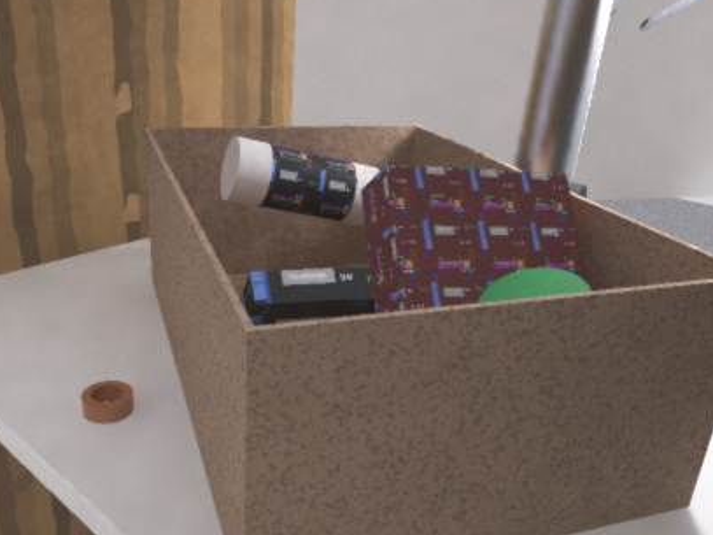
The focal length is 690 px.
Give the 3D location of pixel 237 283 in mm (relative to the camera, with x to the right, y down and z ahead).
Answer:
(-173, 23, 999)

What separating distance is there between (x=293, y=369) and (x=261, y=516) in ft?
0.36

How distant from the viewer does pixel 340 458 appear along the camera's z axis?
0.46 metres

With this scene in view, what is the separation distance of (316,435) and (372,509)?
3.29 inches

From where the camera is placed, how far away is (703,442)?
59.3cm

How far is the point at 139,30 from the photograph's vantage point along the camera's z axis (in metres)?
1.04

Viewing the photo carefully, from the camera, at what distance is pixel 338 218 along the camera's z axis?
2.860 feet

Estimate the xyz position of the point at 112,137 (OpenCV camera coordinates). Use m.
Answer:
(-0.373, -0.198, 1.053)

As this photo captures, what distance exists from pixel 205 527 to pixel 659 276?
446 millimetres

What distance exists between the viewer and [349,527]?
48.3 cm

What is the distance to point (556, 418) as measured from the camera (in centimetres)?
51.7

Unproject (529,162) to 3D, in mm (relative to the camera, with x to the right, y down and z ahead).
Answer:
(220, -133, 896)

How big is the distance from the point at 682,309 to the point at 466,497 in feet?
0.69

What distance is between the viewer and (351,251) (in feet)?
3.57

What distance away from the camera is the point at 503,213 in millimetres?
662

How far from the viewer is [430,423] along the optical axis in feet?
1.55

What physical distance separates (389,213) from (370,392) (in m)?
0.22
